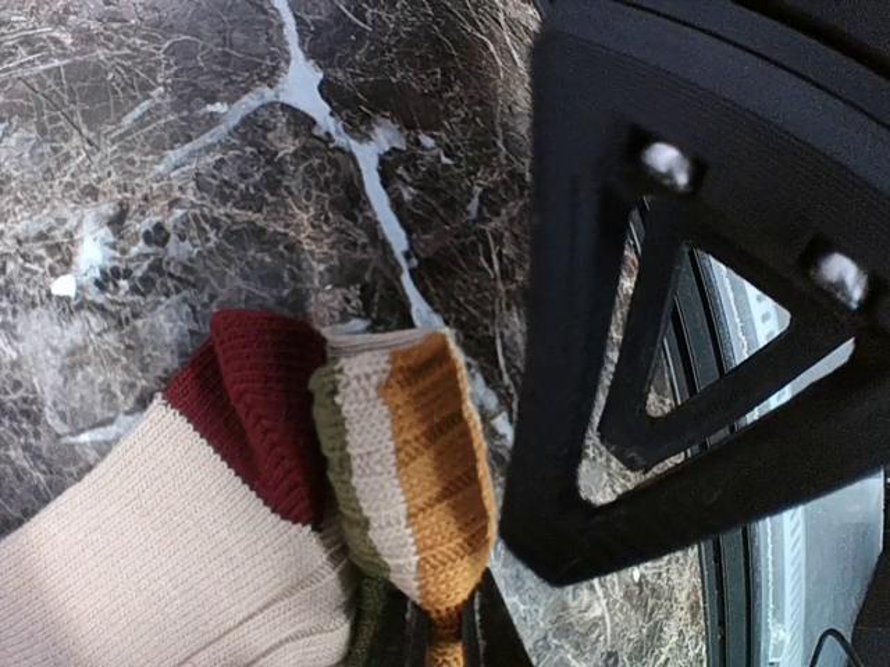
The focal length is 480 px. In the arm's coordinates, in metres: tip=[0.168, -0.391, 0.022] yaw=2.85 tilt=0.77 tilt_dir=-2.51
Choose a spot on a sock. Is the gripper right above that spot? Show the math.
Sock: at (397, 420)
Spot straight below the gripper: (416, 572)
Error right in the picture ~ -0.014 m
Error up in the picture ~ 0.037 m
Picture right, in the arm's axes = (cos(yaw), sin(yaw)) = (cos(2.85), sin(2.85)) = (-0.958, 0.287)
Picture up, in the arm's axes = (-sin(yaw), cos(yaw)) = (-0.287, -0.958)
Move = error right * picture right + error up * picture up = -0.014 * (-0.958, 0.287) + 0.037 * (-0.287, -0.958) = (0.003, -0.039) m
Goal = tip + move = (0.168, -0.391) + (0.003, -0.039) = (0.171, -0.430) m
Length of the move = sqrt(0.003**2 + (-0.039)**2) = 0.039 m
Lined up (within 0.02 m)? 0.039 >= 0.02, so no
